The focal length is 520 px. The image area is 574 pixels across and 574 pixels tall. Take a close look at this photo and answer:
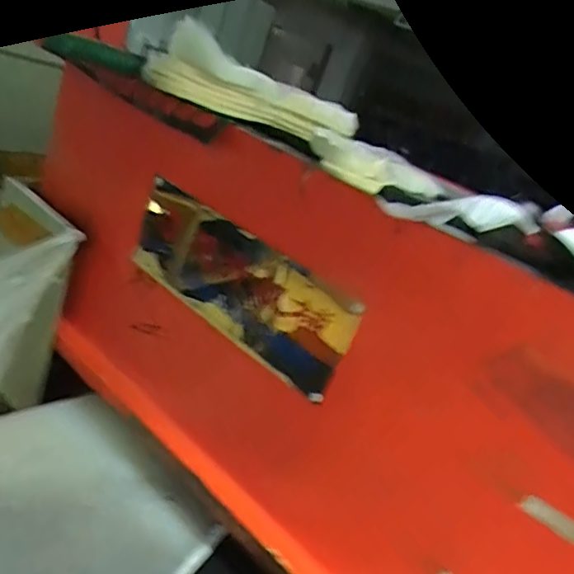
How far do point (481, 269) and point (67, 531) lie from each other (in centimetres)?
43.6

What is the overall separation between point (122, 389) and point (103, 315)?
0.325 ft

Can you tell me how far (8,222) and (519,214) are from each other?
703 millimetres

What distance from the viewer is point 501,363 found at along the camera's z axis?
36.9 centimetres

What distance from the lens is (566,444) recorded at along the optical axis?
355 mm

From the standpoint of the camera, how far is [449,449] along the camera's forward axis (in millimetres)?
418

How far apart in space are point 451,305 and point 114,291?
1.307 feet

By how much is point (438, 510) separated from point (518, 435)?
0.11m

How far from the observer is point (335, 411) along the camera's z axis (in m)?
0.47

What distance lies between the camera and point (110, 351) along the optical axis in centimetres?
63.4

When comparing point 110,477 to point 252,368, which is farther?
point 110,477

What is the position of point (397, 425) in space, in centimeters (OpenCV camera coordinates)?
(9.4, 11.7, 44.0)

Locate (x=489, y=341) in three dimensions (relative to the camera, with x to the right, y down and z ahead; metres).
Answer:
(0.144, 0.039, 0.372)

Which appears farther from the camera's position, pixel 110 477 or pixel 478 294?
pixel 110 477

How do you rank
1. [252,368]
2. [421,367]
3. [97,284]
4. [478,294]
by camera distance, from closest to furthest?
[478,294] → [421,367] → [252,368] → [97,284]

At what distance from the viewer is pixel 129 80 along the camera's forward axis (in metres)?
0.53

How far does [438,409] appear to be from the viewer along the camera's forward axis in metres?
0.41

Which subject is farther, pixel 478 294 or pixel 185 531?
pixel 185 531

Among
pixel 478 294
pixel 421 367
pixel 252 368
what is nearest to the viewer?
pixel 478 294

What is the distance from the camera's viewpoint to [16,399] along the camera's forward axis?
651mm

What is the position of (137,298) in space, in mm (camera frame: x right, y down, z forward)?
(-169, 14, 589)

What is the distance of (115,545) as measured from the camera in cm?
49.6

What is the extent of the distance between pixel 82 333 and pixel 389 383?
1.296ft
